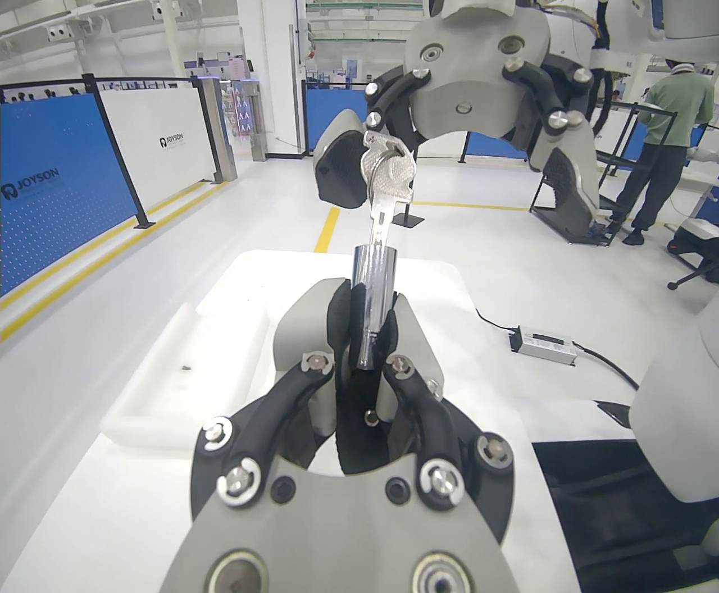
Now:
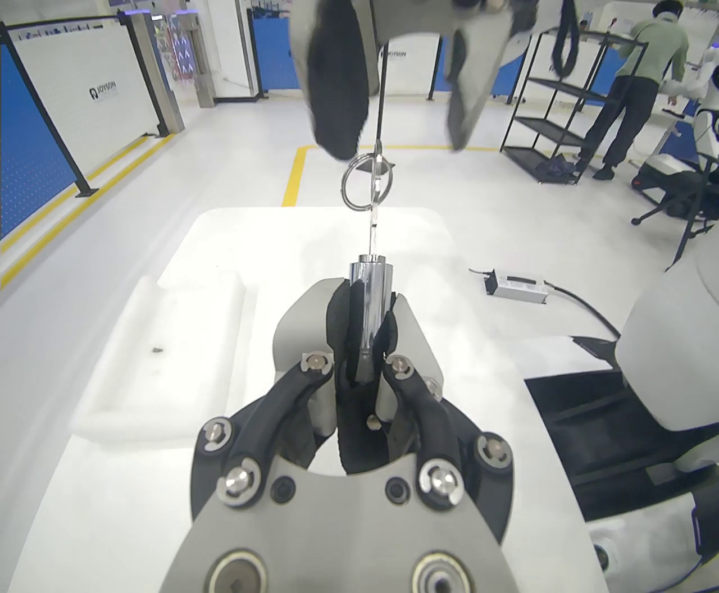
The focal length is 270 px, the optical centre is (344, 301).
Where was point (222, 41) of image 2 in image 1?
[278, 106]
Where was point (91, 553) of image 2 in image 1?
[96, 544]
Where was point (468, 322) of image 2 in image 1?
[477, 373]
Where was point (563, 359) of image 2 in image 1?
[585, 424]
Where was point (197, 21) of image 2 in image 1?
[258, 88]
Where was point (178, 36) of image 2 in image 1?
[241, 99]
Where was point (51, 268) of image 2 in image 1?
[102, 287]
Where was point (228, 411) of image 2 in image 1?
hidden
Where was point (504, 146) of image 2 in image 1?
[534, 206]
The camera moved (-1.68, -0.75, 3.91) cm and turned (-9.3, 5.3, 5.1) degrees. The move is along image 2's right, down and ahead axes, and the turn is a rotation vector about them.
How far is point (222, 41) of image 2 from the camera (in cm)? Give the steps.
Match in image 1: (278, 106)
Lens distortion: too large to triangulate
Depth by eye ~ 361.6 cm
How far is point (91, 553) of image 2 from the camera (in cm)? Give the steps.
Match in image 1: (96, 544)
Lens distortion: too large to triangulate
Depth by eye ~ 23.2 cm
